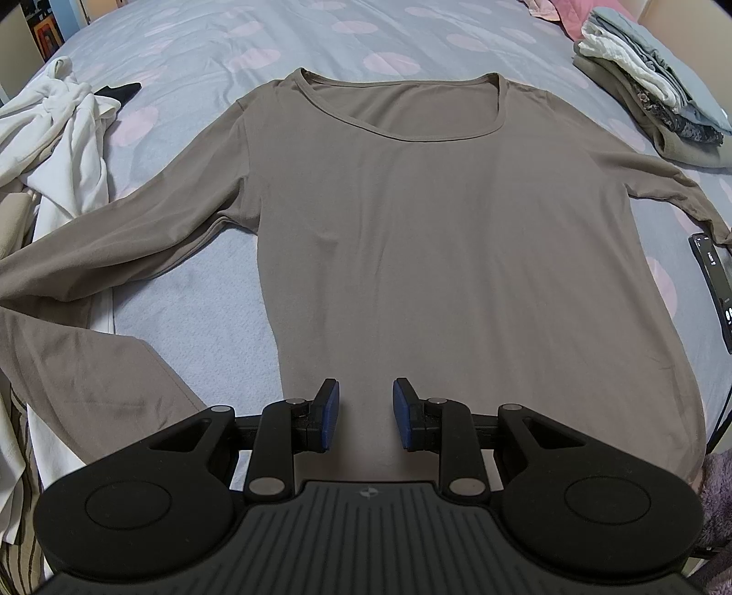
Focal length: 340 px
Between the surface at [78, 268] and the surface at [600, 362], the distance is 15 inches.
The picture puts the surface at [600, 362] at a depth of 8 inches.
The estimated depth of the surface at [339, 275] from the camera is 9 inches.
The picture puts the surface at [524, 42] at a depth of 17 inches.
The distance between the lens and the surface at [465, 278] is 9 inches.
